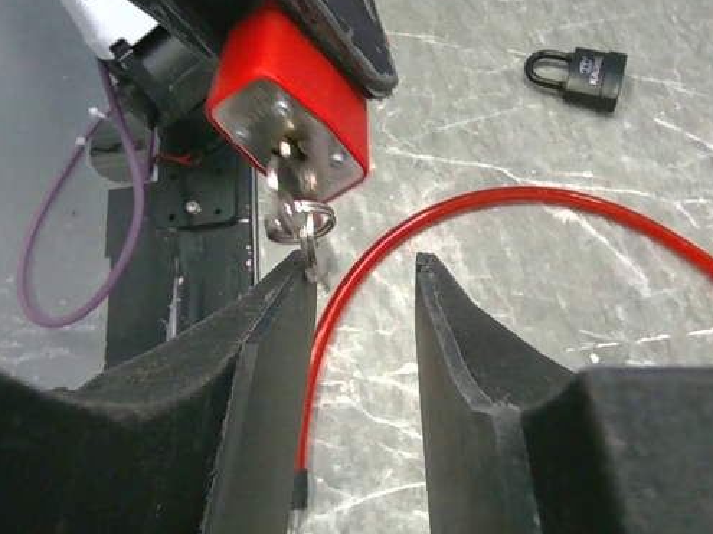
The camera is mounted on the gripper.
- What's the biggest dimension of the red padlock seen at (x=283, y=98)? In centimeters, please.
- 3.9 cm
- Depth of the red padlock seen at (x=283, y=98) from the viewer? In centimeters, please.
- 11.5 cm
